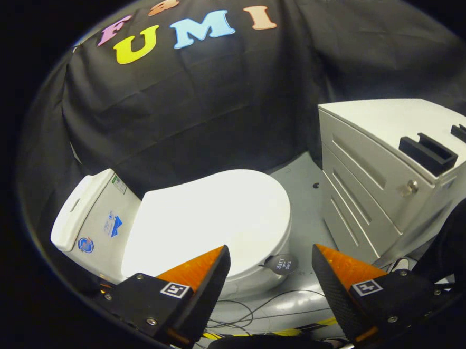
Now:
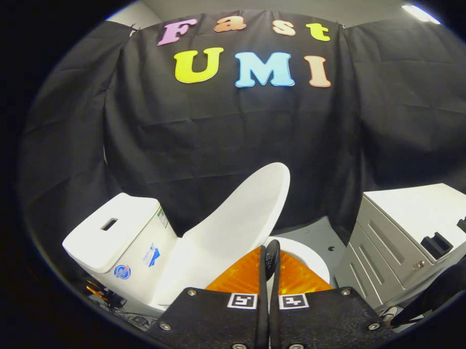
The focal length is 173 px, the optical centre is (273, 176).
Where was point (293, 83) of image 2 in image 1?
[233, 30]
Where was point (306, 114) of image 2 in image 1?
[254, 53]
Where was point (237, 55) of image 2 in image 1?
[172, 25]
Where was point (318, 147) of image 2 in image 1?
[276, 83]
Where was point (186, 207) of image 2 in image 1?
[157, 174]
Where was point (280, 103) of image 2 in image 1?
[223, 50]
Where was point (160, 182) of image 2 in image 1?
[128, 159]
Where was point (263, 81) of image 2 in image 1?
[202, 37]
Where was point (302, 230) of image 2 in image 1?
[283, 169]
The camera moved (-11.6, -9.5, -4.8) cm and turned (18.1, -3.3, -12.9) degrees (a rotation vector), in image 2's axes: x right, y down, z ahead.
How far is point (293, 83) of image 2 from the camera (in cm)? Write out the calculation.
Match in image 1: (233, 30)
Lens distortion: too large to triangulate
Depth by eye ≈ 97.1 cm
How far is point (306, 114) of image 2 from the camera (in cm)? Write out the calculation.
Match in image 1: (254, 53)
Lens distortion: too large to triangulate
Depth by eye ≈ 104.3 cm
